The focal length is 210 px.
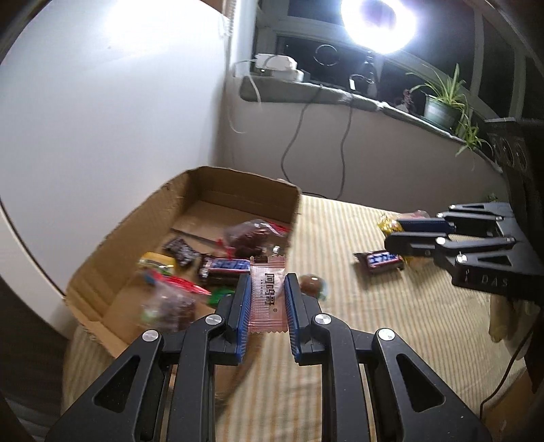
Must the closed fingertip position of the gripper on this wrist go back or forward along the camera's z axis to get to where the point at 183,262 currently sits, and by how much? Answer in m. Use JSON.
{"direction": "forward", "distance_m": 0.092}

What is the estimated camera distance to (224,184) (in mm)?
303

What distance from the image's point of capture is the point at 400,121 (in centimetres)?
50.4

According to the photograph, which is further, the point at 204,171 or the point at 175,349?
the point at 204,171

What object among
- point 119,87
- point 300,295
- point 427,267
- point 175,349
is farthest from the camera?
point 427,267

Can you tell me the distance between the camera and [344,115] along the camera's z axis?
52.7cm

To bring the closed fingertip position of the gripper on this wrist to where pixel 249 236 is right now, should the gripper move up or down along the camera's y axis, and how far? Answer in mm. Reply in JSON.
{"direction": "up", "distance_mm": 23}

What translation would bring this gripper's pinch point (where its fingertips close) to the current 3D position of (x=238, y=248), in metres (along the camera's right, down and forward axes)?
(-0.031, -0.010, 0.091)

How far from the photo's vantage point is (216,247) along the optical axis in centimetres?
25.2

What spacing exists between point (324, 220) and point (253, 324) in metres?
0.25

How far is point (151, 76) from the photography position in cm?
21.7

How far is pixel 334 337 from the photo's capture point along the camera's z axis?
0.07 metres

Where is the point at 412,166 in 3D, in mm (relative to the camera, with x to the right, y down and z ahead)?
(510, -209, 587)

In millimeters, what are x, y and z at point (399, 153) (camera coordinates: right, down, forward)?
(438, -240, 570)

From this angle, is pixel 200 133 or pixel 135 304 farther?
pixel 200 133

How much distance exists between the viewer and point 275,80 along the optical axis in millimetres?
500

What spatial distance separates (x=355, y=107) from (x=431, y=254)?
55.3 centimetres

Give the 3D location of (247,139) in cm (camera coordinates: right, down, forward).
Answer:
(-6.3, -26.5, 60.4)

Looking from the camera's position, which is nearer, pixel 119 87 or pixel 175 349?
pixel 175 349

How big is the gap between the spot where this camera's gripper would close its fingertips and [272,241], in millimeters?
113

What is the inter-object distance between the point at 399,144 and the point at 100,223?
0.78 m

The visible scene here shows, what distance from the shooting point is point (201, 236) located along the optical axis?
0.863ft

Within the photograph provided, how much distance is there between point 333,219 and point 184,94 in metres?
0.37

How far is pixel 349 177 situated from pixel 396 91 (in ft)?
3.10

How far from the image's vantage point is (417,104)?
915 mm

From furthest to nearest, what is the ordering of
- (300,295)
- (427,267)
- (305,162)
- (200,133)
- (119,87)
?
(305,162) → (200,133) → (427,267) → (119,87) → (300,295)
